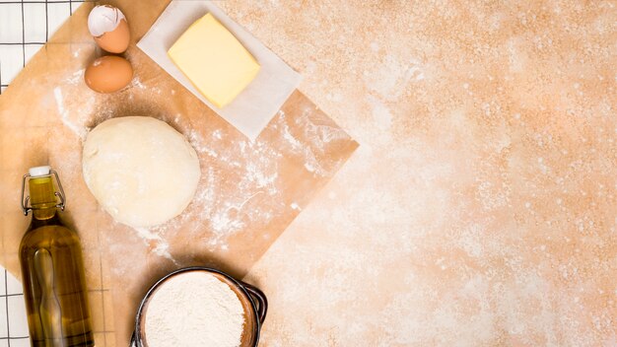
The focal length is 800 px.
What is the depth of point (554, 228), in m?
1.013
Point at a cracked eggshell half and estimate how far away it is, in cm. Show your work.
Location: (109, 29)
Opposite edges: (96, 6), (123, 51)
Apparent span = √((123 - 96)² + (51 - 6)²) = 52 px
True span ≈ 6.1 cm
Distance = focal length · true span / apparent span = 800 · 6.1 / 52 = 93.8 cm
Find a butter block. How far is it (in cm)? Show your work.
Location: (214, 60)
Opposite edges: (186, 30), (240, 91)
Apparent span = √((240 - 186)² + (91 - 30)²) = 81 px
True span ≈ 9.5 cm
Distance = focal length · true span / apparent span = 800 · 9.5 / 81 = 93.8 cm
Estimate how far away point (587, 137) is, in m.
1.014
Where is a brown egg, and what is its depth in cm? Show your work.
Location: (108, 74)
Opposite edges: (84, 78), (132, 69)
Apparent span = √((132 - 84)² + (78 - 69)²) = 49 px
True span ≈ 5.7 cm
Distance = focal length · true span / apparent span = 800 · 5.7 / 49 = 93.1 cm
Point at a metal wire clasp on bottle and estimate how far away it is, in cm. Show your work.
Location: (55, 193)
Opposite edges: (22, 196), (63, 189)
Apparent span = √((63 - 22)² + (196 - 189)²) = 42 px
True span ≈ 4.9 cm
Distance = focal length · true span / apparent span = 800 · 4.9 / 42 = 93.3 cm
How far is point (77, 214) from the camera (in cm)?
96.2
